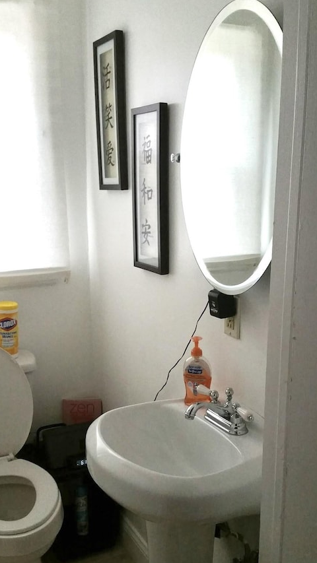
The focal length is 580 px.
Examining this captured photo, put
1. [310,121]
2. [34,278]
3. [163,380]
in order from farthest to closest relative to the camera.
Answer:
1. [34,278]
2. [163,380]
3. [310,121]

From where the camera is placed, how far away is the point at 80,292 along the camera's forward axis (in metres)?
2.58

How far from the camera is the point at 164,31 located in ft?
5.93

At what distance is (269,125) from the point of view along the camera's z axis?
1360mm

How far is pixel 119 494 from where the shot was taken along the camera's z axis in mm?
1295

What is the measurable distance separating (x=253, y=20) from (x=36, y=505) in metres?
1.59

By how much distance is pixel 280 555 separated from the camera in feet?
2.95

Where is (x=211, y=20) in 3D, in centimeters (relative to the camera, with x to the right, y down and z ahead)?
(14, -69, 158)

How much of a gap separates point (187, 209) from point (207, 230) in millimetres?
104

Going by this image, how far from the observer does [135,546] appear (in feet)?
7.44

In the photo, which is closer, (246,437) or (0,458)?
(246,437)

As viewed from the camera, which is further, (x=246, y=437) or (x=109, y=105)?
(x=109, y=105)

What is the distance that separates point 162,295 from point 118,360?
1.81 ft

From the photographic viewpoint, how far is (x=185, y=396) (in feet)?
5.74

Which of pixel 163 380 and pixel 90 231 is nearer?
pixel 163 380

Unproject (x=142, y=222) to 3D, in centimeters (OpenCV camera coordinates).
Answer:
(-6, -20, 201)

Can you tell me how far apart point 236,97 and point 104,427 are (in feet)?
3.00

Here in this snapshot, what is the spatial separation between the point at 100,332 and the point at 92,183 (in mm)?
648

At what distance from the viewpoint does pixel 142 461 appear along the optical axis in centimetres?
160

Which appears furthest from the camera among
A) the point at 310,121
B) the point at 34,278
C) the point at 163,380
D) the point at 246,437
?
the point at 34,278

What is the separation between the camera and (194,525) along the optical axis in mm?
1252

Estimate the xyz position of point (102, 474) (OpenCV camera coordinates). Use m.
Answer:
(-0.13, 0.46, 1.35)

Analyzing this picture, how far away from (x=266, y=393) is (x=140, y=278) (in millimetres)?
1217
